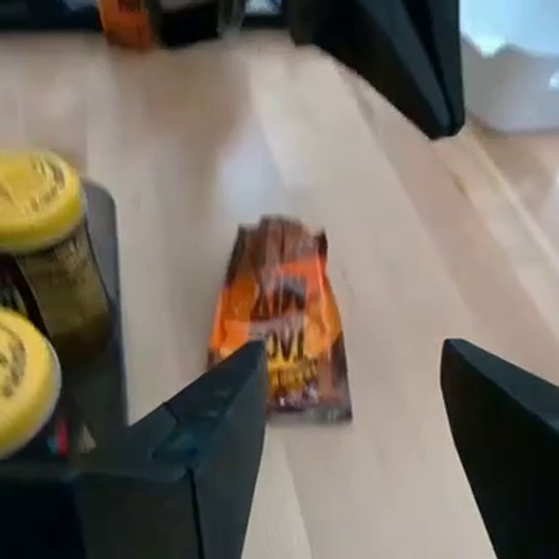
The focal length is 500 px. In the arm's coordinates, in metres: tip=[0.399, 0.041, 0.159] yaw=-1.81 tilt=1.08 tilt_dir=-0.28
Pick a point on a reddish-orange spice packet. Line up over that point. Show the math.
Reddish-orange spice packet: at (283, 317)
Spot straight below the gripper: (300, 550)
Error right in the picture ≈ -0.012 m
Error up in the picture ≈ 0.112 m
Picture right, in the arm's axes = (cos(yaw), sin(yaw)) = (cos(-1.81), sin(-1.81)) = (-0.237, -0.972)
Picture up, in the arm's axes = (-sin(yaw), cos(yaw)) = (0.972, -0.237)
Move = error right * picture right + error up * picture up = -0.012 * (-0.237, -0.972) + 0.112 * (0.972, -0.237) = (0.112, -0.015) m
Goal = tip + move = (0.399, 0.041) + (0.112, -0.015) = (0.511, 0.026) m
Distance to move = sqrt(0.112^2 + (-0.015)^2) = 0.113 m
Lined up before moving (within 0.02 m)? 0.113 >= 0.02, so no
